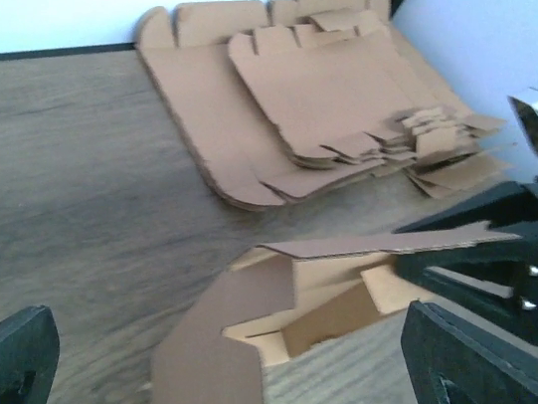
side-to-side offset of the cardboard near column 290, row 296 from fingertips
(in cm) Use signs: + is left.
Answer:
-2.7
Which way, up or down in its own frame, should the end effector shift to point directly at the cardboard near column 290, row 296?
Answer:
down
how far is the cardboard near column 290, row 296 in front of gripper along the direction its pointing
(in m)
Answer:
0.061
